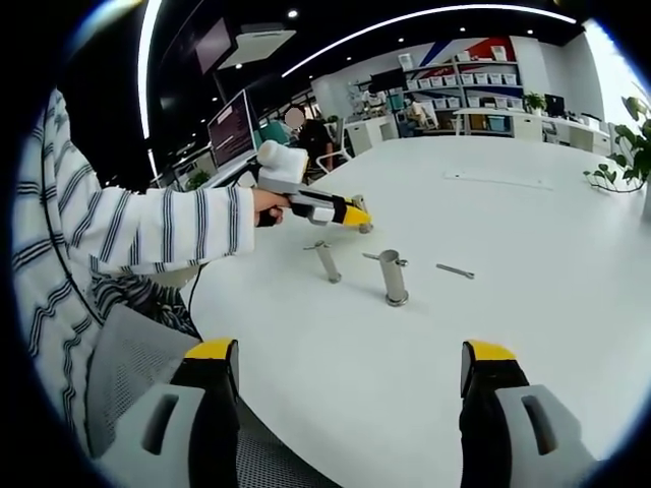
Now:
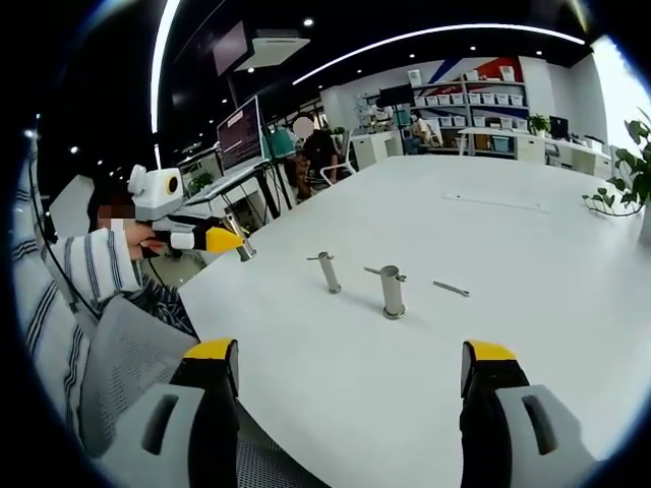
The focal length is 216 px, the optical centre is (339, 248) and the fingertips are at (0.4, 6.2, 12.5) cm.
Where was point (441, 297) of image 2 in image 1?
[445, 280]
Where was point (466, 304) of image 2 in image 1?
[471, 287]
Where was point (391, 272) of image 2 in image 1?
[390, 257]
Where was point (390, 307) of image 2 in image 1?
[392, 294]
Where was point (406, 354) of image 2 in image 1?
[410, 342]
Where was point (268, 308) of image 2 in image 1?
[267, 302]
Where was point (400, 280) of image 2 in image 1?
[400, 264]
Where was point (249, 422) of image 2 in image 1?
[251, 417]
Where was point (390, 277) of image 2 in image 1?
[389, 262]
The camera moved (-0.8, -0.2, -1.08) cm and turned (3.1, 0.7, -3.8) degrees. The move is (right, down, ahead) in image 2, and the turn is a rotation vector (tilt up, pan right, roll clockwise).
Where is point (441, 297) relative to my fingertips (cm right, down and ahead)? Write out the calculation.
Match in image 1: (445, 280)
Lens distortion: small
Without the rotation = (445, 280) rotated by (-3.1, -0.7, 3.8) degrees = (440, 299)
Parallax in y = 299 - 297 = 2 px, too small to triangulate
Depth ≈ 24.2 cm
Right of the camera ≈ 12.7 cm
Down from the camera ≈ 6.0 cm
Offset = (right, down, depth) - fingertips = (12.7, 6.0, 24.2) - (0.4, 6.2, 12.5) = (12.3, -0.2, 11.7) cm
If I closed now, would that point be between the fingertips? no
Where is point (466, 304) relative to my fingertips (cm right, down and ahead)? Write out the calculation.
Match in image 1: (471, 287)
Lens distortion: too large to triangulate
Depth ≈ 21.9 cm
Right of the camera ≈ 15.1 cm
Down from the camera ≈ 6.6 cm
Offset = (right, down, depth) - fingertips = (15.1, 6.6, 21.9) - (0.4, 6.2, 12.5) = (14.7, 0.4, 9.4) cm
If I closed now, would that point be between the fingertips? no
